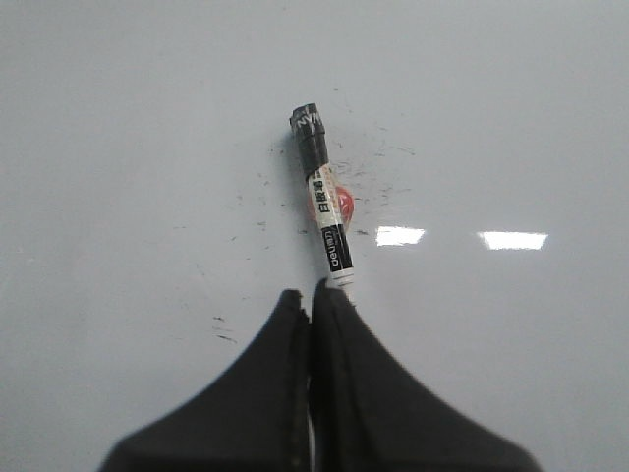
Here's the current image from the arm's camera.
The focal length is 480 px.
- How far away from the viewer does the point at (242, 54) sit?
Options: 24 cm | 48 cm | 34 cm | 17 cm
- 34 cm
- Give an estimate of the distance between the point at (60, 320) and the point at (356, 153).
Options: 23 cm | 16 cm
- 23 cm
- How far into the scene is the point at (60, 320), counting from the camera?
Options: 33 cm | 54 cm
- 33 cm
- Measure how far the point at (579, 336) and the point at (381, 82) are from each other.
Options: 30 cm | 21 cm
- 21 cm
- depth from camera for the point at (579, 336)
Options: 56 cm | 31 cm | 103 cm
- 31 cm
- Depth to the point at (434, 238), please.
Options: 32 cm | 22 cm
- 32 cm
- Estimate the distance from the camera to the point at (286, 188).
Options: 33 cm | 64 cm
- 33 cm
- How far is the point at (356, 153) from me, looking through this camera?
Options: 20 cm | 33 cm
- 33 cm
